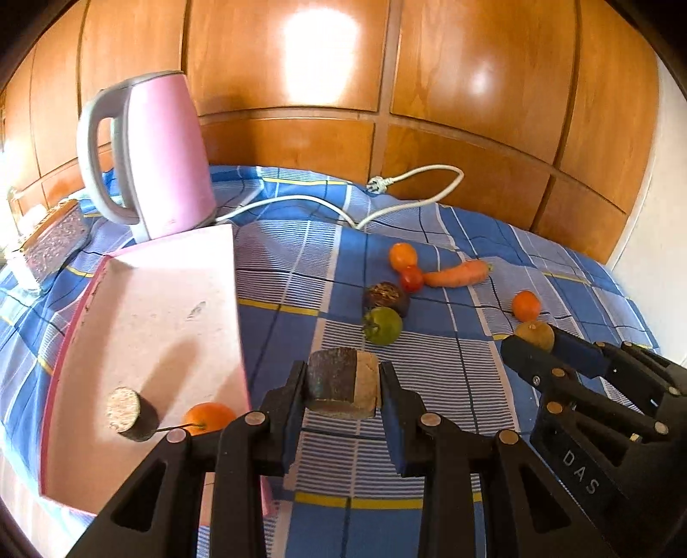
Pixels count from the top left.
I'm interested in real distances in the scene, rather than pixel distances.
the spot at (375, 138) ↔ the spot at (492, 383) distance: 42.1 centimetres
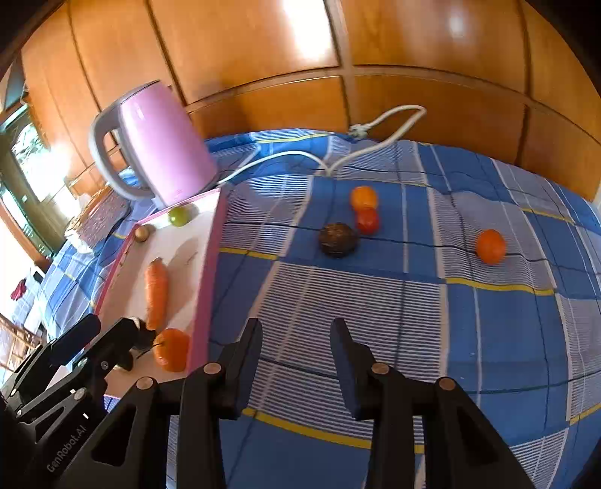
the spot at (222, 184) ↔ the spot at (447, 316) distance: 38.7 centimetres
